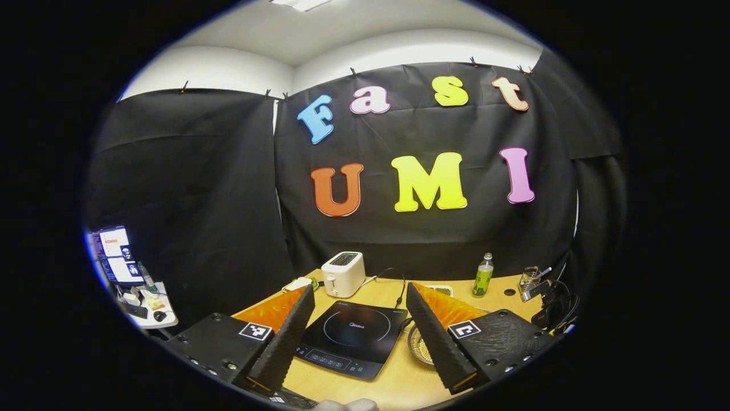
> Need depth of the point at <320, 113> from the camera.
~91.2 cm
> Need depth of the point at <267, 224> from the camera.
~94.9 cm
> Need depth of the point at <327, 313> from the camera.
~49.2 cm
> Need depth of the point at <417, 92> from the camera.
~71.8 cm
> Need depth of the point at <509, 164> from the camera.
~61.3 cm
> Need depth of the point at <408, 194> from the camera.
~80.4 cm
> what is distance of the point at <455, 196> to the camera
~73.4 cm
